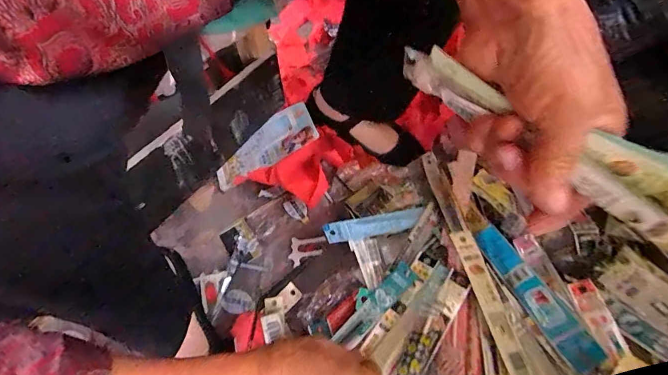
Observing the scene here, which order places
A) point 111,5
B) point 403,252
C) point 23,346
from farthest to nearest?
point 403,252 > point 23,346 > point 111,5

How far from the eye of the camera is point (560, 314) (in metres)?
0.395

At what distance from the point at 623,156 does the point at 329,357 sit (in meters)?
0.232

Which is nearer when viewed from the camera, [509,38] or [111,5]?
[111,5]

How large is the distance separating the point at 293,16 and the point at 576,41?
70.6 cm

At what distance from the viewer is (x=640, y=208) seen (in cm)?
17.6

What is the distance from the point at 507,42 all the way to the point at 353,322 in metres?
0.337

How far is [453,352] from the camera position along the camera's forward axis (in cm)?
38.4

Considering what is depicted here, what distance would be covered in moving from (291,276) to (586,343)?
1.104ft

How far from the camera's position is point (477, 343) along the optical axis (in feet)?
1.298

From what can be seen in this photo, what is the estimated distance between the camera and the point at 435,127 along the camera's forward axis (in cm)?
61.1

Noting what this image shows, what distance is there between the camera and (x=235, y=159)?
1.919 feet

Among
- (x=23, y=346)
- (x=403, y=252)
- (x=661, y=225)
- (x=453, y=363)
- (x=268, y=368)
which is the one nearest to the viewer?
(x=661, y=225)

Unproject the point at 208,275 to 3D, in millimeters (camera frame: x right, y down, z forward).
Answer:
(-178, 124, 500)

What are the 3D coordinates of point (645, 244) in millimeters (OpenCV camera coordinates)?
(347, 63, 426)

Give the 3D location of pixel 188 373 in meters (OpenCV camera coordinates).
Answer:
(-0.102, 0.130, 0.249)

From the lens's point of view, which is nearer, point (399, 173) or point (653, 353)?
point (653, 353)

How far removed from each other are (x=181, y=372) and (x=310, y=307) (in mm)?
215

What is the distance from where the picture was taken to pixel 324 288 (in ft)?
1.491

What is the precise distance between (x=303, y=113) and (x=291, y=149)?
0.069 m

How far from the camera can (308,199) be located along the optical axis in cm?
50.8

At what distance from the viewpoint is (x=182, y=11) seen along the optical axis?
0.173m

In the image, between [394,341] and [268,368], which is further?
[394,341]
